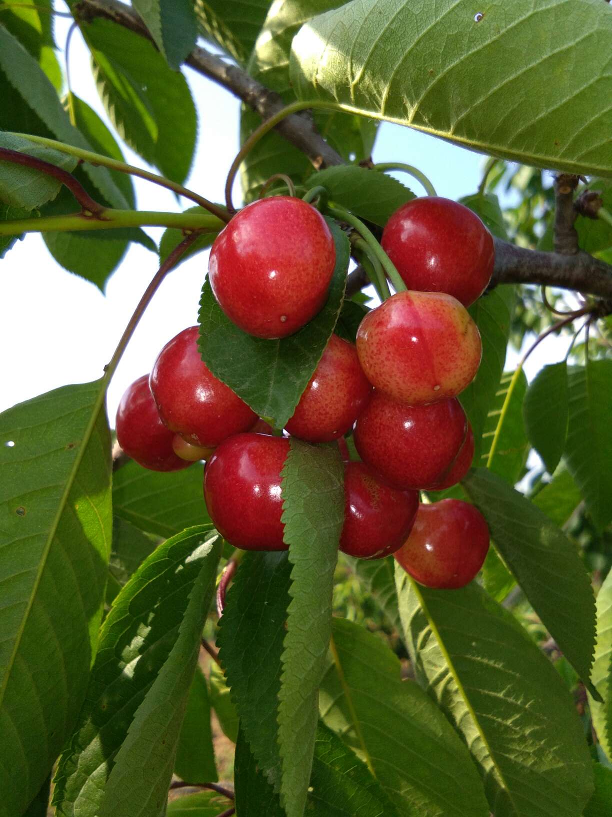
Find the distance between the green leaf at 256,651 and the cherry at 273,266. 67 millimeters
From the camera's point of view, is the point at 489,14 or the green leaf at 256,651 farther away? The green leaf at 256,651
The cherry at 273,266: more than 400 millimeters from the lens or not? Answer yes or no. No
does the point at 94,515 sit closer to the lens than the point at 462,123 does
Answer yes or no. No
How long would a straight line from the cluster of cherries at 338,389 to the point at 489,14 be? 62 millimeters
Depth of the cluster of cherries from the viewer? 186 millimeters
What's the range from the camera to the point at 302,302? 180 millimeters
